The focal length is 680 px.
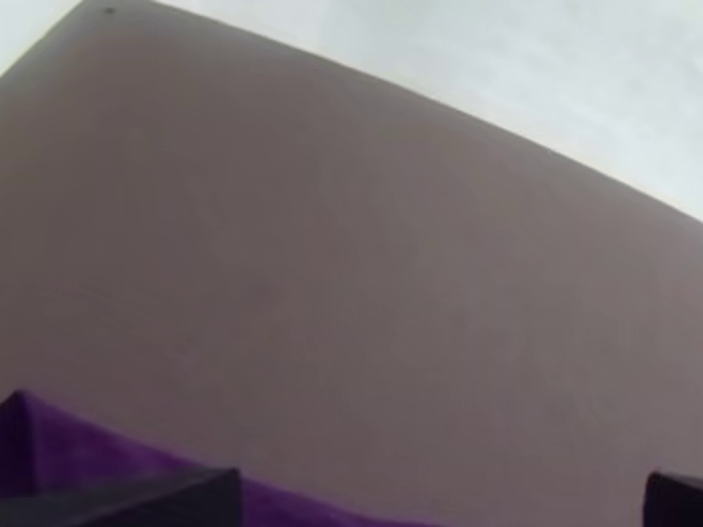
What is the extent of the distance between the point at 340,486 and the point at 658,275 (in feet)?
0.82

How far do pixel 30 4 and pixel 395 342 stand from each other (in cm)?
49.9

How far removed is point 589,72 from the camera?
51.4 centimetres

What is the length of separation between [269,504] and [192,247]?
123 mm

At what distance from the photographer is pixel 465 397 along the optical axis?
0.29 metres

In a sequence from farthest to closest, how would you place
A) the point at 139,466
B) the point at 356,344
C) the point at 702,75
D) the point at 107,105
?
1. the point at 702,75
2. the point at 107,105
3. the point at 356,344
4. the point at 139,466

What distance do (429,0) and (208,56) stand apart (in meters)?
0.20

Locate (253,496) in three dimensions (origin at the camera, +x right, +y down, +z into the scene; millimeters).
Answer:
(-36, 80, 227)

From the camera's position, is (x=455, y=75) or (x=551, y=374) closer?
(x=551, y=374)

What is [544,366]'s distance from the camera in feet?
1.02

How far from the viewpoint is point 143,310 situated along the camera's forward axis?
26.9 centimetres

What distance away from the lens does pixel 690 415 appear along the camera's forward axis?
1.048ft

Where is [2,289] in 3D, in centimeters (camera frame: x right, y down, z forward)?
(-14.4, 0.8, 25.5)

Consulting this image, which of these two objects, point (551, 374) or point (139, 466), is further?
point (551, 374)

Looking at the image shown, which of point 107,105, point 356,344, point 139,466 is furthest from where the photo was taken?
point 107,105

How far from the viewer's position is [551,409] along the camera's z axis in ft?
0.97

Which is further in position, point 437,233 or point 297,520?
point 437,233

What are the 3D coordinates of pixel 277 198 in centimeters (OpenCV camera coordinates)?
(-3.6, -3.2, 33.2)

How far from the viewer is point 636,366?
1.082ft

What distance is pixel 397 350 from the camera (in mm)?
293

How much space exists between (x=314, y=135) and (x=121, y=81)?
11.3cm

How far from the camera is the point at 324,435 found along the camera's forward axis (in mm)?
257

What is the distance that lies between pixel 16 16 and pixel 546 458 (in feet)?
1.95
